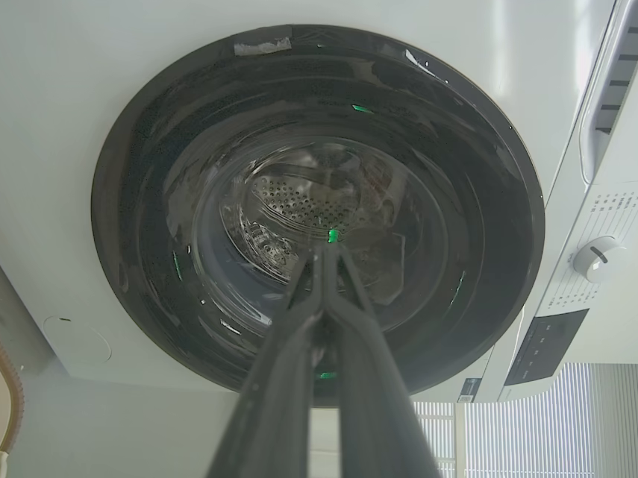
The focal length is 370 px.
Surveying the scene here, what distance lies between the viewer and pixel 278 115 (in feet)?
1.142

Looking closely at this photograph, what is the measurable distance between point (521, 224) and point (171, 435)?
106.8 centimetres

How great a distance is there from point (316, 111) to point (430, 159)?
0.122 meters

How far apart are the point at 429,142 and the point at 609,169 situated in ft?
0.678

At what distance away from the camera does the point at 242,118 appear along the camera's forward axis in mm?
349

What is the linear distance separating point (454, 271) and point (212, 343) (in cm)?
33.6

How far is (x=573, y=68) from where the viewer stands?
316 millimetres

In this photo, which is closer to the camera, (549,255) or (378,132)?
(378,132)

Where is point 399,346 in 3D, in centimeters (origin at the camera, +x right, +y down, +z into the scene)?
(11.0, 14.5, 49.5)

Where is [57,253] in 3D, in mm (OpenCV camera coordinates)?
(-357, 20, 505)

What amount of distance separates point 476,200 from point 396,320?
20.8 cm

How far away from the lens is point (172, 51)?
34.4 centimetres

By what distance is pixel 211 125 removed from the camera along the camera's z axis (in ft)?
1.164

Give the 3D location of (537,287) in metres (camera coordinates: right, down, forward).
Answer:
(0.293, 0.065, 0.478)

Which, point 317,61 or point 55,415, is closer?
point 317,61

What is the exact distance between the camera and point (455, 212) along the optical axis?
0.389 m

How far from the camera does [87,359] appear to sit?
623 mm

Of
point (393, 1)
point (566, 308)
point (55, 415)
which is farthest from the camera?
point (55, 415)

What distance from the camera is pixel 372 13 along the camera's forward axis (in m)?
0.307

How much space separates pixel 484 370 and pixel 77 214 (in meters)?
0.620

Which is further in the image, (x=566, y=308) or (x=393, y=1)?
(x=566, y=308)

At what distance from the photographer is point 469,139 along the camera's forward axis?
0.334 meters

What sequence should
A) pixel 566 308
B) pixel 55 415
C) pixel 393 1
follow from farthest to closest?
pixel 55 415 > pixel 566 308 > pixel 393 1
